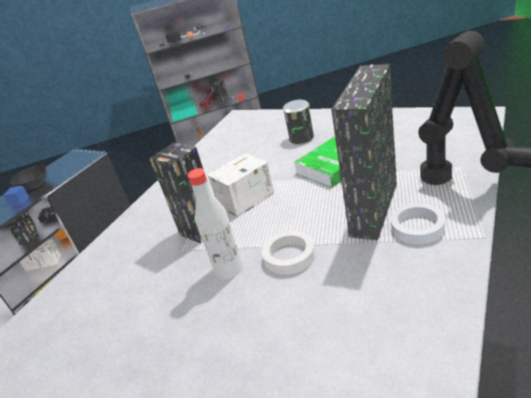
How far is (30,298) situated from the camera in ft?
6.516

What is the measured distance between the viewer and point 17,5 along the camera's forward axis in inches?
138.03

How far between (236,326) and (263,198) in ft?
1.260

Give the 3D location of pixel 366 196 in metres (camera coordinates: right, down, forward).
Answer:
(0.189, -0.005, 0.865)

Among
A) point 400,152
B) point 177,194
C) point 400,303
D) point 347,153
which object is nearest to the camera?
point 400,303

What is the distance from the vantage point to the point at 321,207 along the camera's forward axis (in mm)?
1049

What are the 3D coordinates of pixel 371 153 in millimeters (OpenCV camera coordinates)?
(187, -80, 817)

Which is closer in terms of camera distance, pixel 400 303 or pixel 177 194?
pixel 400 303

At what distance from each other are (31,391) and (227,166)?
23.84 inches

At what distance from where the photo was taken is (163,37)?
295.3cm

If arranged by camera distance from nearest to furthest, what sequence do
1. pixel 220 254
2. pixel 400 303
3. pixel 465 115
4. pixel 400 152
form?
pixel 400 303 < pixel 220 254 < pixel 400 152 < pixel 465 115

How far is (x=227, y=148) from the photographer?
1.411 metres

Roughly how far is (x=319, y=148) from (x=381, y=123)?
0.346 m

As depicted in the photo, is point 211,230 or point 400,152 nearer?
point 211,230

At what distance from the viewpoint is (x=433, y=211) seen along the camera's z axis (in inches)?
36.19

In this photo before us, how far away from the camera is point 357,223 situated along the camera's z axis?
2.991 ft

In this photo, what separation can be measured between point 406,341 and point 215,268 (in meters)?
0.383

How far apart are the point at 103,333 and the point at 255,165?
1.602 feet

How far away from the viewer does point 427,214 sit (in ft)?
3.079

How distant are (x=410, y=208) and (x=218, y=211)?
15.54 inches

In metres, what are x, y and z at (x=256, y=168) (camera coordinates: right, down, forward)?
(-0.020, -0.071, 1.074)

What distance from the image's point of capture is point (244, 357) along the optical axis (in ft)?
2.464

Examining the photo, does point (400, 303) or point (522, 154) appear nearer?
point (400, 303)
